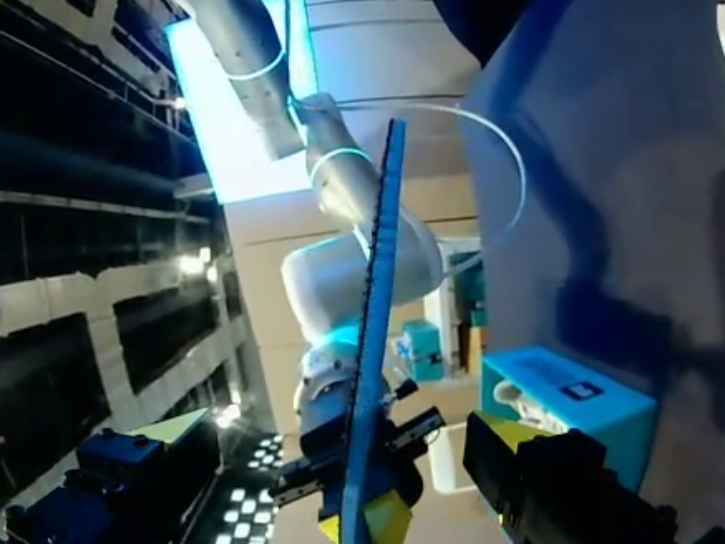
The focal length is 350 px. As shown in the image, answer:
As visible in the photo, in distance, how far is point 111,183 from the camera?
3917mm

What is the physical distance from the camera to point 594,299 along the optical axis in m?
0.471

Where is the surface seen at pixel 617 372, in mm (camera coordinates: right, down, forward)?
(383, 144, 406)

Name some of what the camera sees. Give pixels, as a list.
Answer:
- insole (377,374)

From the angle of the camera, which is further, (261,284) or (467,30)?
(261,284)

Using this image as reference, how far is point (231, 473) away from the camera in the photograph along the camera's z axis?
5.663 meters

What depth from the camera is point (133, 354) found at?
14.372 ft

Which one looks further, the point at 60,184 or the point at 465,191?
the point at 60,184

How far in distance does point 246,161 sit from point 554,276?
157.0 centimetres

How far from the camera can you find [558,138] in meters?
0.506

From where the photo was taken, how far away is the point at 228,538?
165.16 inches

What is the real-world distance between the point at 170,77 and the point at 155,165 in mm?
1716

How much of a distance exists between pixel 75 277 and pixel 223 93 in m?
3.675

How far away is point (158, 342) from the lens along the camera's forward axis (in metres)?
4.984

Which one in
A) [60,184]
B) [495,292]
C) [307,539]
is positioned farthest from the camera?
[60,184]

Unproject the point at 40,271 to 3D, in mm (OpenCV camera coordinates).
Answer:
(-3733, -52, 2808)

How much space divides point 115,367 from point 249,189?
4029 mm

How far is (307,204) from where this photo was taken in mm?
2126
